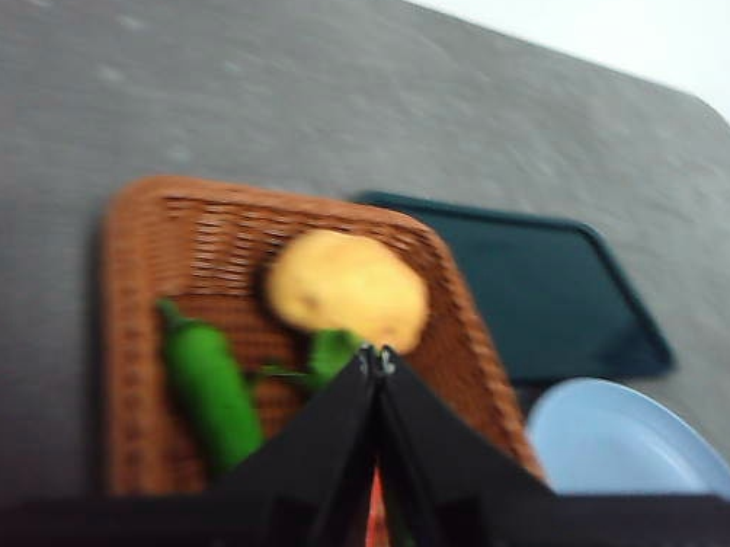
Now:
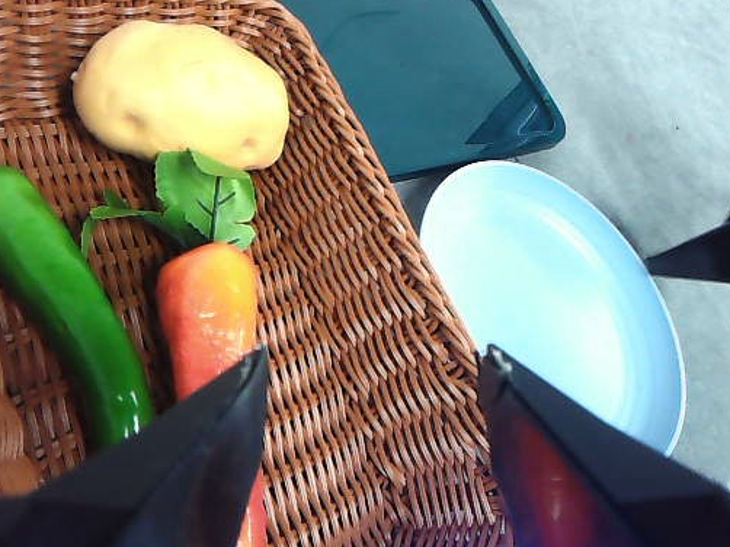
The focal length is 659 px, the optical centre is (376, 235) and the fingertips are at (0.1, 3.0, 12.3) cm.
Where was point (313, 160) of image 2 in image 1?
[442, 354]
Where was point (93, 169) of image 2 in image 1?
[264, 339]
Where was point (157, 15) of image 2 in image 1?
[333, 226]
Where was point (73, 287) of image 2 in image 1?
[238, 427]
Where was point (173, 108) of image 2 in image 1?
[338, 297]
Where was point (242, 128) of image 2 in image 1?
[386, 319]
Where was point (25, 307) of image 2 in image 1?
[200, 439]
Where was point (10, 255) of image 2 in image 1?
[203, 392]
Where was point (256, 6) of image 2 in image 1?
[408, 227]
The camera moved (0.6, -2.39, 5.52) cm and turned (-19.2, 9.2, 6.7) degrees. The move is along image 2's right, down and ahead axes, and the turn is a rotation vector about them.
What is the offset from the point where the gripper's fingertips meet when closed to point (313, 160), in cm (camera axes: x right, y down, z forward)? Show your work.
Same point in image 1: (442, 354)
Lens distortion: small
With the camera's turn undone = (442, 354) rotated by (19.2, -9.2, -6.7) degrees = (335, 129)
Shift in y = 129 - 160 = -31 px
Pixels from centre = 129 - 235 = -106 px
Depth = (focal length × move down - pixels from centre × move ahead) / shift = (659 × (-2.39) - (-106) × 5.52) / (-31) = (-1575.01 - (-585.12)) / (-31) = -989.89 / (-31) = 31.9 cm
Right of the camera = (x - centre x) × depth / focal length = (313 - 376) × 31.9 / 659 = -3.0 cm
Down from the camera = (y - centre y) × depth / focal length = (160 - 235) × 31.9 / 659 = -3.6 cm
From the fingertips = (right, down, depth) - fingertips = (-3.0, -3.6, 31.9) - (0.1, 3.0, 12.3) = (-3.1, -6.6, 19.6) cm
If I closed now, would that point be between the fingertips? no
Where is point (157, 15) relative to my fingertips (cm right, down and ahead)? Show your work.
Same point in image 1: (333, 226)
Lens distortion: small
With the camera's turn undone = (333, 226) rotated by (19.2, -9.2, -6.7) degrees = (203, 5)
Shift in x = 203 - 157 = 46 px
Pixels from centre = 203 - 376 = -173 px
Depth = (focal length × move right - pixels from centre × move ahead) / shift = (659 × 0.6 - (-173) × 5.52) / 46 = (395.4 - (-954.96)) / 46 = 1350.36 / 46 = 29.4 cm
Right of the camera ≈ -9.6 cm
Down from the camera ≈ -9.7 cm
From the fingertips = (right, down, depth) - fingertips = (-9.6, -9.7, 29.4) - (0.1, 3.0, 12.3) = (-9.7, -12.7, 17.1) cm
If I closed now, would that point be between the fingertips? no
